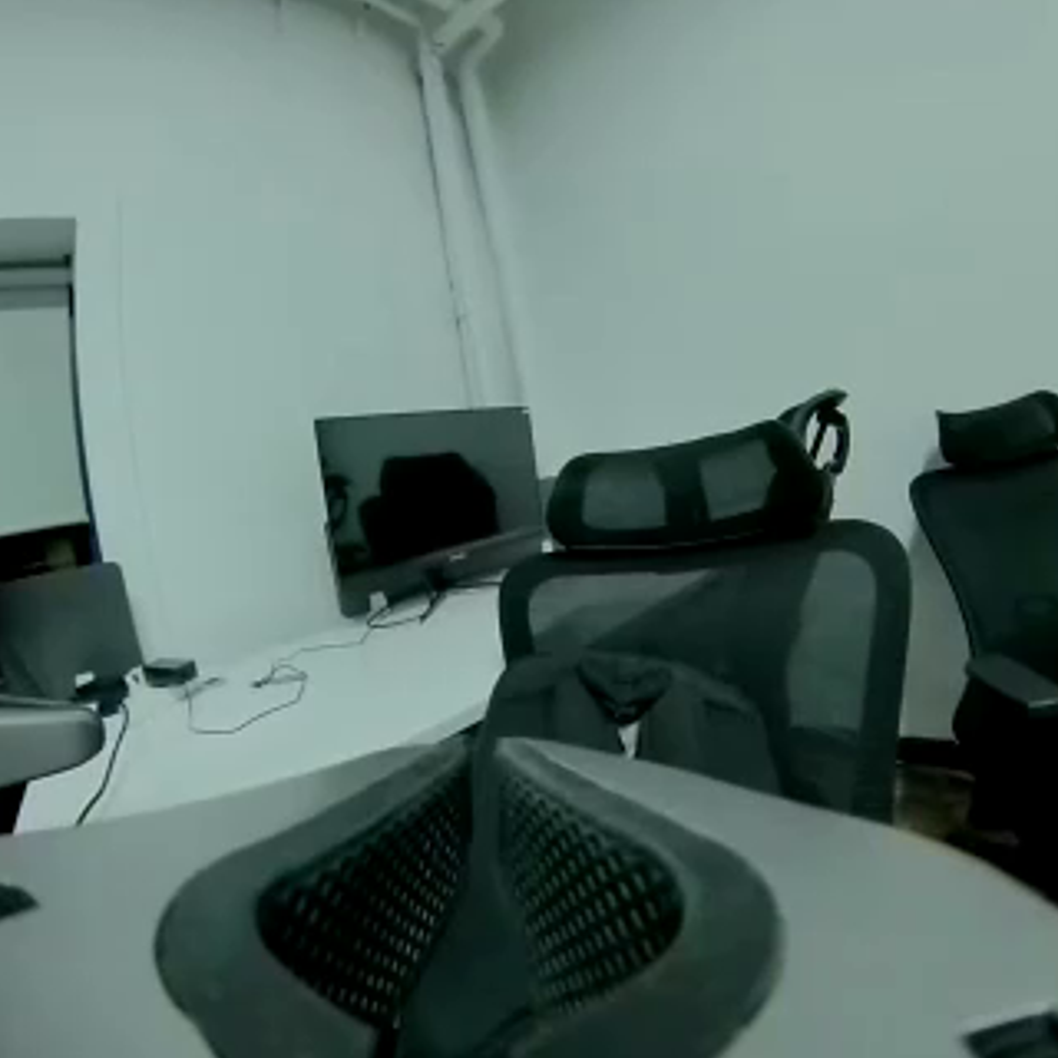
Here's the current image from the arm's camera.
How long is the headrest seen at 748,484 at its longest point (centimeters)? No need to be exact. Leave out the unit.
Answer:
39
